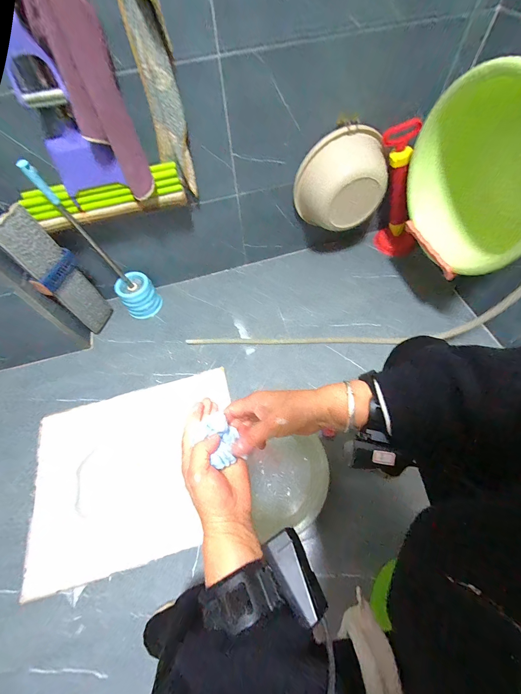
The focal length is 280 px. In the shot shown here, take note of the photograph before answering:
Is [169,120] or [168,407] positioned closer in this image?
[169,120]

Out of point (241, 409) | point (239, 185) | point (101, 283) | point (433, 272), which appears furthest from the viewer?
point (433, 272)

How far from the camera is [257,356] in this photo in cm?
88.0

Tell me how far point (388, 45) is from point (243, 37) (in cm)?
43.0

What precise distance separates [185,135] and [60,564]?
1055 millimetres

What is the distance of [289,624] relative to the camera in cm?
23.5

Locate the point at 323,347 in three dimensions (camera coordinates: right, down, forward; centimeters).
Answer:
(19.9, 0.2, 88.4)

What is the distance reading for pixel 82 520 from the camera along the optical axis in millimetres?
736

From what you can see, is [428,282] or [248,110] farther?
[428,282]

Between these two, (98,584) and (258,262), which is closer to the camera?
(98,584)

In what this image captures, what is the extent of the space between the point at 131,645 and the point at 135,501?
27.4 centimetres

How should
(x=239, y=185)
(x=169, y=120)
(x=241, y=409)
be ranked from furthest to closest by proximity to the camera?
(x=239, y=185)
(x=169, y=120)
(x=241, y=409)

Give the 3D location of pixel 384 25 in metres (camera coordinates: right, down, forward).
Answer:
(0.288, -0.747, 0.647)

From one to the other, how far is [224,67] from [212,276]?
57.7cm

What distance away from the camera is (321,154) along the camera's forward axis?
2.528ft

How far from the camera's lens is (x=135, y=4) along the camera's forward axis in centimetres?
46.4

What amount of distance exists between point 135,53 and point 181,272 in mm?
571

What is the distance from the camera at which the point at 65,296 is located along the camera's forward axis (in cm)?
79.7

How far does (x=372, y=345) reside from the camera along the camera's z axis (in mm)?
868

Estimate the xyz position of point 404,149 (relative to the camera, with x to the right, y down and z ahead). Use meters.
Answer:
(0.401, -0.550, 0.775)

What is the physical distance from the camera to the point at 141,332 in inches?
37.59

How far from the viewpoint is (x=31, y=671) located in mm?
571

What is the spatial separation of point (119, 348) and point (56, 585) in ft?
2.020
